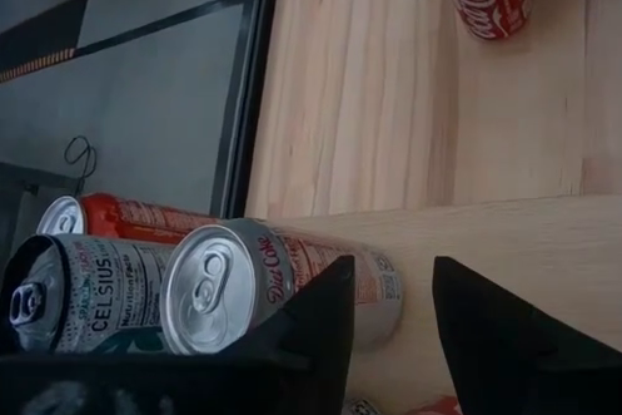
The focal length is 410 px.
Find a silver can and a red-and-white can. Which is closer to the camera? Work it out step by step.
Silver can: at (84, 278), depth ≈ 14.3 cm
Red-and-white can: at (496, 1), depth ≈ 35.4 cm
Comparison: 14.3 < 35.4
Closer to the camera: silver can
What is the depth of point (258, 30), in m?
0.556
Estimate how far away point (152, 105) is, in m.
2.210
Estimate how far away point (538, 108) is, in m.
0.364
